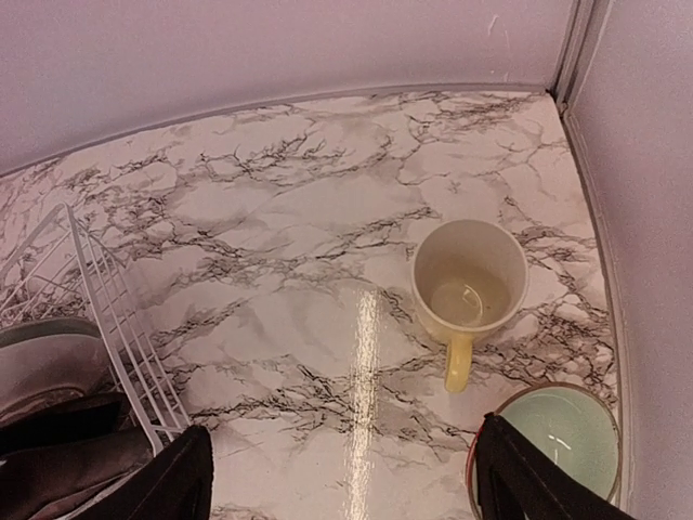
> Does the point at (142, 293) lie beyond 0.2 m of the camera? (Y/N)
Y
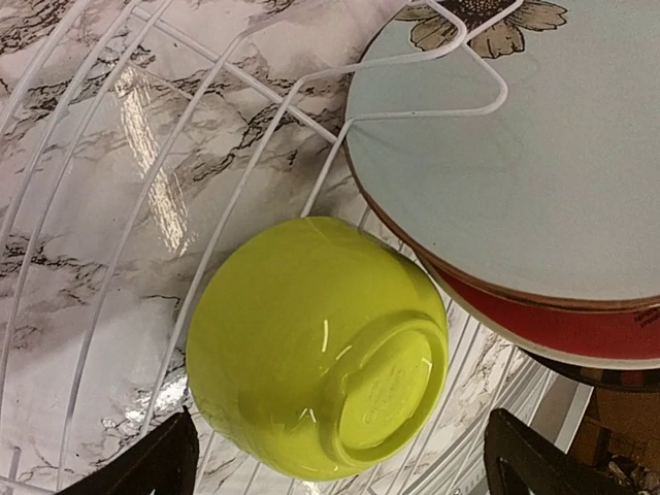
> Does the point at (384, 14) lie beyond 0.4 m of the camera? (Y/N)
N
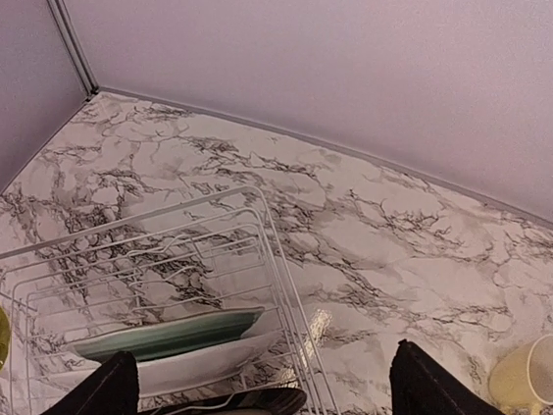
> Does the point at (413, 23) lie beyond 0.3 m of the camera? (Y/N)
Y
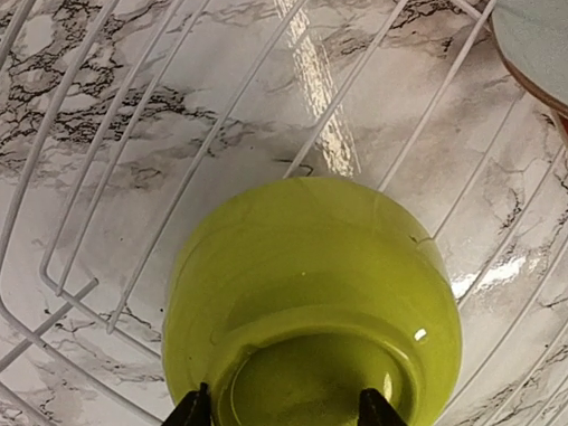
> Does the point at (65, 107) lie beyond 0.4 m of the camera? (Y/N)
N
